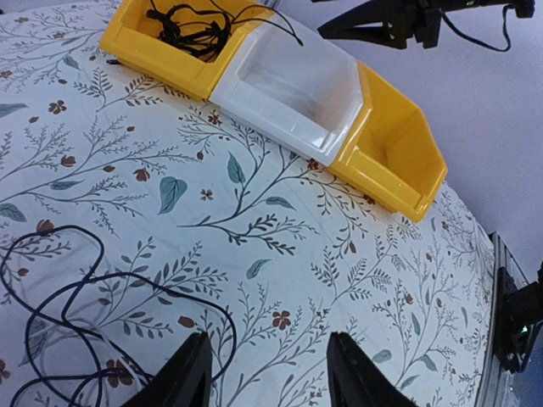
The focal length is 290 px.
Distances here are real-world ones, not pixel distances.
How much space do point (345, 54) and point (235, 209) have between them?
25.4cm

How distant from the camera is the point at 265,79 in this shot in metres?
0.343

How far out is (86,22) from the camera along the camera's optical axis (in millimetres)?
261

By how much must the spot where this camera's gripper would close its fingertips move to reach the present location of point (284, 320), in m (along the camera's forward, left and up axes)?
(0.085, -0.010, -0.028)

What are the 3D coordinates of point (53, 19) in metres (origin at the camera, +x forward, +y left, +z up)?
(0.237, 0.264, 0.220)

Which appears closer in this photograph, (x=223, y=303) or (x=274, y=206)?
(x=223, y=303)

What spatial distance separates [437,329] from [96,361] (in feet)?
0.959

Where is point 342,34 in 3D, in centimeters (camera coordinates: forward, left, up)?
(22.2, -6.5, 14.6)

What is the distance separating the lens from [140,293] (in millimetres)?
147

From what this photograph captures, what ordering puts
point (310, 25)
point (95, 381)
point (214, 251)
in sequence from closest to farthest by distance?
point (95, 381) → point (214, 251) → point (310, 25)

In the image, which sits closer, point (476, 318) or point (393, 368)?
point (393, 368)

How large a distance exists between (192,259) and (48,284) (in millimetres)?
90

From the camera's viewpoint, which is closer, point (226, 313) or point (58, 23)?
point (226, 313)

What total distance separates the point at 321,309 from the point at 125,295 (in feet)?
0.435

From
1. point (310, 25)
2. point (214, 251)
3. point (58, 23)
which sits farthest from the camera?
point (310, 25)

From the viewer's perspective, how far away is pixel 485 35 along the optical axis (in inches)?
14.22

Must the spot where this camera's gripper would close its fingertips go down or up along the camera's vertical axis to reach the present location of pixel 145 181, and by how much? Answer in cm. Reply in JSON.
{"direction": "up", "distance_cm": 6.5}

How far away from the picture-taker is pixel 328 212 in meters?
0.260

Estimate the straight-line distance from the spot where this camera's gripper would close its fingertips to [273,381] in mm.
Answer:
82

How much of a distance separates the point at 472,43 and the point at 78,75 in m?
0.597

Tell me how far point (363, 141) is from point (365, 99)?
0.127 meters

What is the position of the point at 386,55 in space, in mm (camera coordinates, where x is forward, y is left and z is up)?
(485, -229, 281)

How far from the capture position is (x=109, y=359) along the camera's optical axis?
0.389ft

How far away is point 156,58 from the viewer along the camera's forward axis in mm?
212

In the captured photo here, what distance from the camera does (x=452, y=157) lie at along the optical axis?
49.0 cm

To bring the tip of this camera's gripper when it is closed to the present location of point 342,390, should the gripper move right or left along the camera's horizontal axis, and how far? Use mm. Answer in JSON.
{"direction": "right", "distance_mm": 23}

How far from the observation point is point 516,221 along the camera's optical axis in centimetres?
45.4
